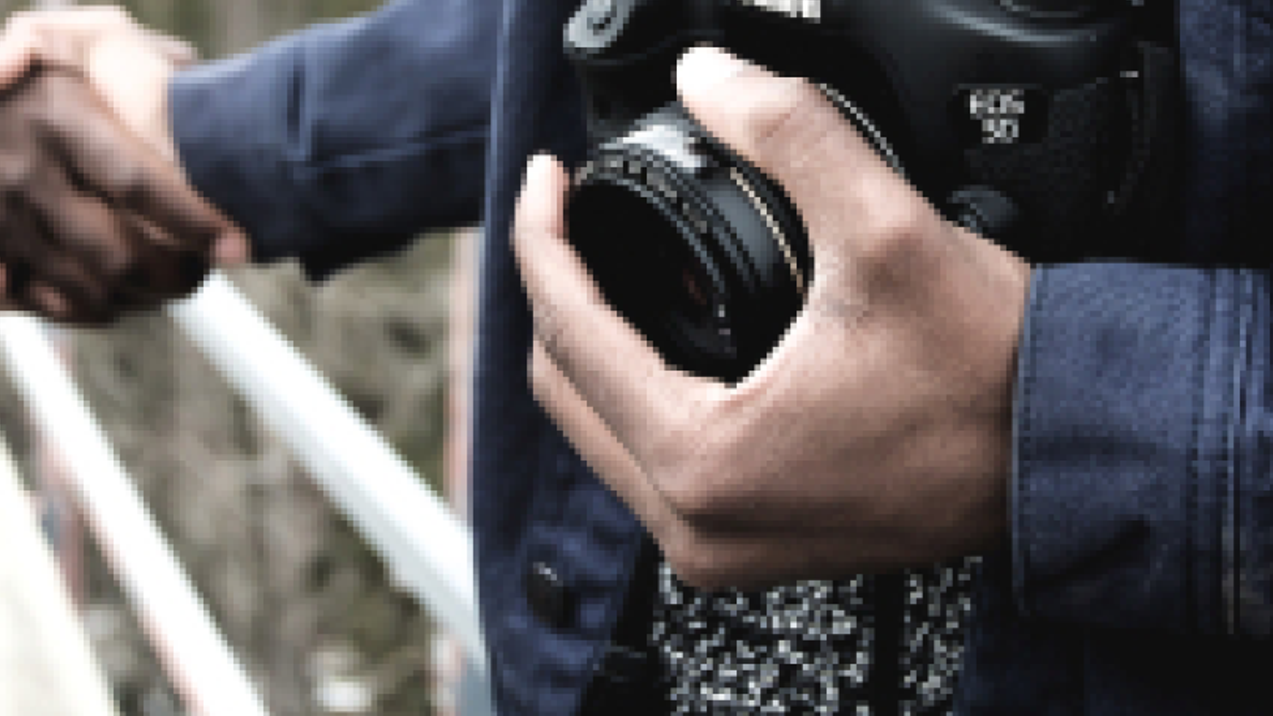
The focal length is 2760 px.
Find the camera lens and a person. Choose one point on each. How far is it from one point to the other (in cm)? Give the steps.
Camera lens: at (691, 245), depth ≈ 69.3 cm
Person: at (928, 363), depth ≈ 66.8 cm
Gap across the image ≈ 6.4 cm
Depth gap = 69.3 − 66.8 = 2.5 cm
Distance = √(gap across the image² + depth gap²) = √(6.4² + 2.5²) = 6.9 cm
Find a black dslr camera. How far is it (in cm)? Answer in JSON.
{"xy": [901, 60], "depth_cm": 70.7}
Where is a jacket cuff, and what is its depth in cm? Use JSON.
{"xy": [1130, 443], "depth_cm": 65.1}
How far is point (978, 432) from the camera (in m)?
0.672
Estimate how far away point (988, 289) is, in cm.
67.1
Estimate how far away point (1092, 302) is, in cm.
66.4
